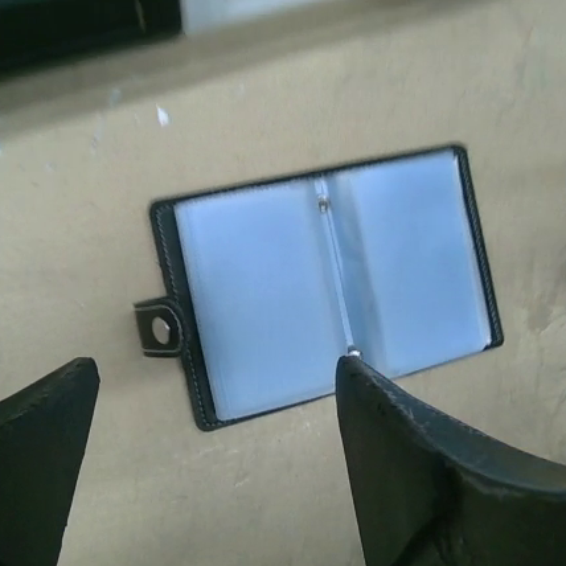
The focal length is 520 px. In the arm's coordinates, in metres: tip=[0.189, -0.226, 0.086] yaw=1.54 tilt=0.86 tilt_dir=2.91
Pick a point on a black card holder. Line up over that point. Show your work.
Black card holder: pixel (167, 327)
Going straight down, the gripper lands at: (182, 341)
Gap right in the picture ≈ -0.007 m
Gap up in the picture ≈ 0.006 m
Picture right, in the arm's axes = (cos(yaw), sin(yaw)) = (cos(1.54), sin(1.54)) = (0.031, 1.000)
Picture up, in the arm's axes = (-sin(yaw), cos(yaw)) = (-1.000, 0.031)
Move = gap right × picture right + gap up × picture up = -0.007 × (0.031, 1.000) + 0.006 × (-1.000, 0.031) = (-0.006, -0.007) m
Goal = tip + move = (0.189, -0.226) + (-0.006, -0.007) = (0.183, -0.233) m
Length of the move = √((-0.006)² + (-0.007)²) = 0.009 m
Already lined up (within 0.02 m)? 0.009 < 0.02, so yes
